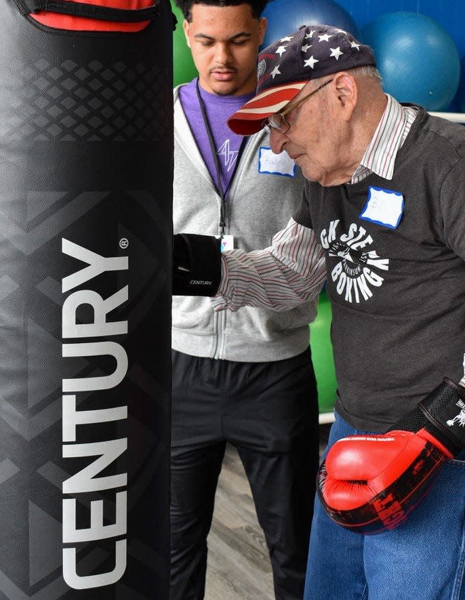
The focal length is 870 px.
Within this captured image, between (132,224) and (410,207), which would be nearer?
(132,224)

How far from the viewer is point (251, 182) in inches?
78.7

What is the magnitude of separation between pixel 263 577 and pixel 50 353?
2113 mm

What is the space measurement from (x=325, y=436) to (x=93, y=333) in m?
3.52

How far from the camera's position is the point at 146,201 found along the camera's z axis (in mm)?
1023

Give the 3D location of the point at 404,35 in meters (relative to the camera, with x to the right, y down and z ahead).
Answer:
(0.82, -1.25, 4.14)

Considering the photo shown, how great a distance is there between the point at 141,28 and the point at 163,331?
36 cm

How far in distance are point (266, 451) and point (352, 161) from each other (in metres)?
0.80

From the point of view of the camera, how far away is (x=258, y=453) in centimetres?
202

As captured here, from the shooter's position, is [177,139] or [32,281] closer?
[32,281]

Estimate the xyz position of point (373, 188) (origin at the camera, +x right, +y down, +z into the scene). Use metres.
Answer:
(0.23, -0.18, 1.42)

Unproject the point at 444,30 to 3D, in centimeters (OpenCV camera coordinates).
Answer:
(107, -137, 443)

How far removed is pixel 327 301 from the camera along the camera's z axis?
13.5 feet

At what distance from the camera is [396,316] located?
1.44 meters

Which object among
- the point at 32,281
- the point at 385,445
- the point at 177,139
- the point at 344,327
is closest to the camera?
the point at 32,281

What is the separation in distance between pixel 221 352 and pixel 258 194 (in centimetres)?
37

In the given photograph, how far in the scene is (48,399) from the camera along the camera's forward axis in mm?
990

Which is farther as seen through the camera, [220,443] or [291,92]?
[220,443]

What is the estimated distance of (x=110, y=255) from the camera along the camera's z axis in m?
0.99

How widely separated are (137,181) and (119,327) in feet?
0.56

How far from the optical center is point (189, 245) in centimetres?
153

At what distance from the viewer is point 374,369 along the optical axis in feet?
4.83

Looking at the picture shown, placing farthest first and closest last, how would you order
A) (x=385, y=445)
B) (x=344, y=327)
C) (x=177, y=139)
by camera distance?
(x=177, y=139)
(x=344, y=327)
(x=385, y=445)
